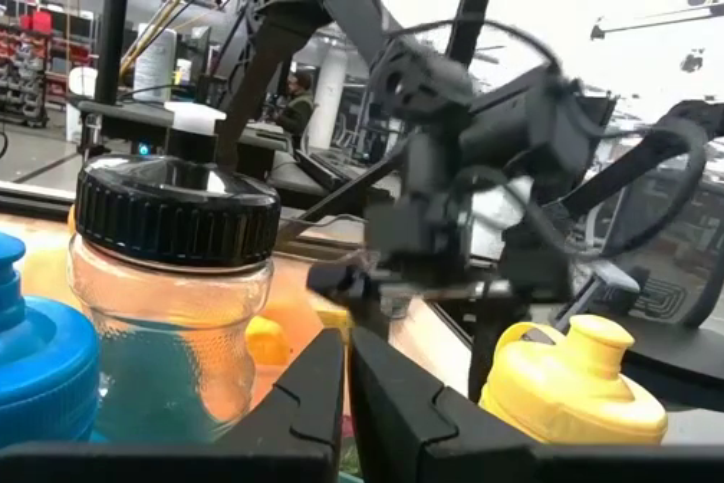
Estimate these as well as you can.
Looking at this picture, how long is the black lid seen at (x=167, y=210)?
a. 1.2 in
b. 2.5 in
b.
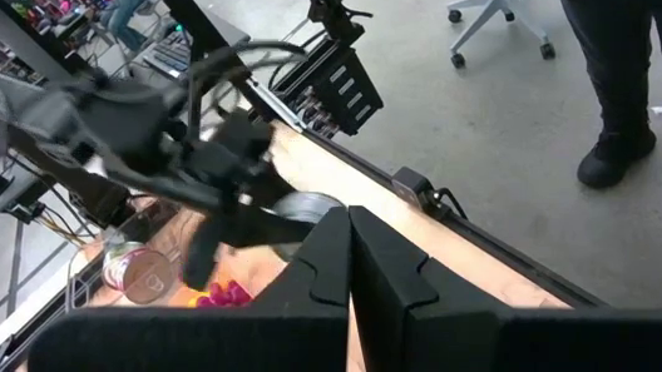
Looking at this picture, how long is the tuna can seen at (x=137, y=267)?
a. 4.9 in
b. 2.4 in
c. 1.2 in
a.
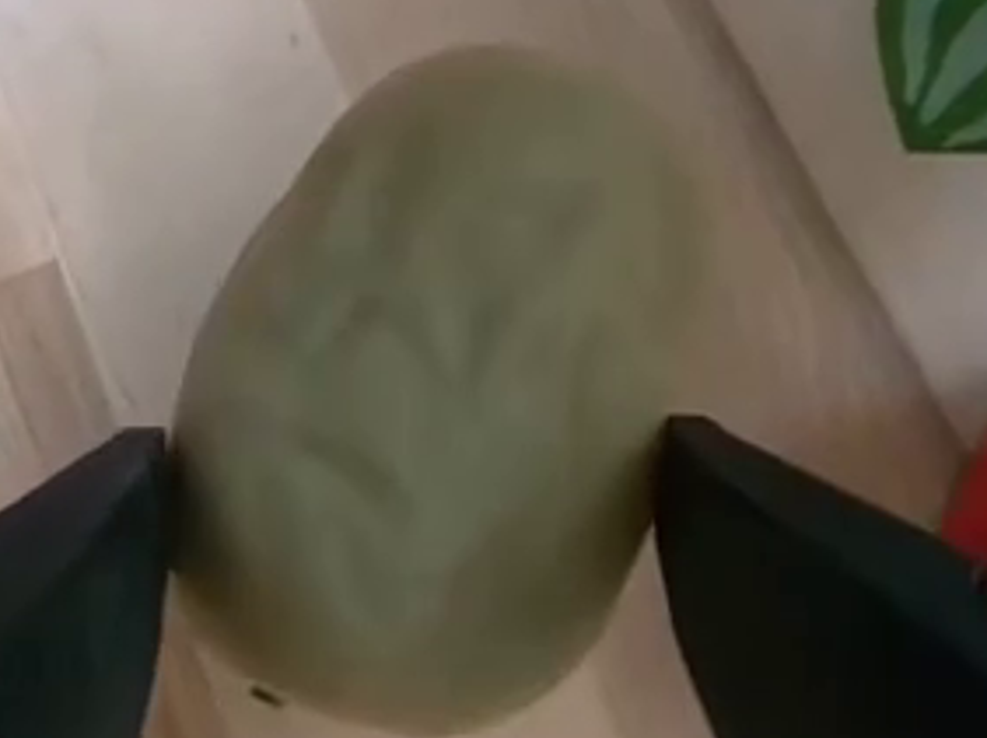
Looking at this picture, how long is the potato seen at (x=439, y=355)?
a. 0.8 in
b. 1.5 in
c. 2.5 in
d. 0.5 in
c.
